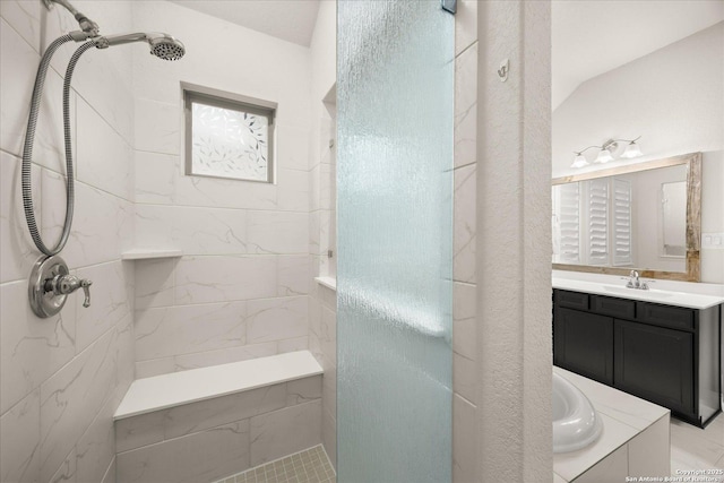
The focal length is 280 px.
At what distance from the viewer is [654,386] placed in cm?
182

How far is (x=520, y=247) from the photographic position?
1.82 feet

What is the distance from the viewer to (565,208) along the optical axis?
9.04ft

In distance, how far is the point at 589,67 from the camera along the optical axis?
7.72ft

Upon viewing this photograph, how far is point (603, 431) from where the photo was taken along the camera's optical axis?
3.05 ft

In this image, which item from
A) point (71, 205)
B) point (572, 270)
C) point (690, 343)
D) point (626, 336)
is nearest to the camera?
point (71, 205)

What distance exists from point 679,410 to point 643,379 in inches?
7.9

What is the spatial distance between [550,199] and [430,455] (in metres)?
0.63

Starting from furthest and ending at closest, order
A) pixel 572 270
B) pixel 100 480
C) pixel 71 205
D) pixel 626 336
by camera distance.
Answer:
1. pixel 572 270
2. pixel 626 336
3. pixel 100 480
4. pixel 71 205

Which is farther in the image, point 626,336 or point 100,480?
point 626,336

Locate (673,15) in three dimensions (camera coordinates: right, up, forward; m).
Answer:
(1.99, 1.44, 1.81)

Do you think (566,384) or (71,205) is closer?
(71,205)

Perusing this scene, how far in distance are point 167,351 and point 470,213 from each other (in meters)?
1.77

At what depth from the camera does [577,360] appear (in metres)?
2.23

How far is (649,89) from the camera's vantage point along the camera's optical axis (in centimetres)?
214

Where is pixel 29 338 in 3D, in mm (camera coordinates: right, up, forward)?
(-806, -236, 690)

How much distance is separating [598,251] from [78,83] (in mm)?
3452

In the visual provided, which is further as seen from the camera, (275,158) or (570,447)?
(275,158)

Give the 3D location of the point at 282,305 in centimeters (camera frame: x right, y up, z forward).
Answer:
(-52, -42, 186)

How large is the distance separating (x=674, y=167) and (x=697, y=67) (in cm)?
66

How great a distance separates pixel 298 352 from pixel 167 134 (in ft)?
4.96

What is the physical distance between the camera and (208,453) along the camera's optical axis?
142 cm

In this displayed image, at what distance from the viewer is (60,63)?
0.84 metres
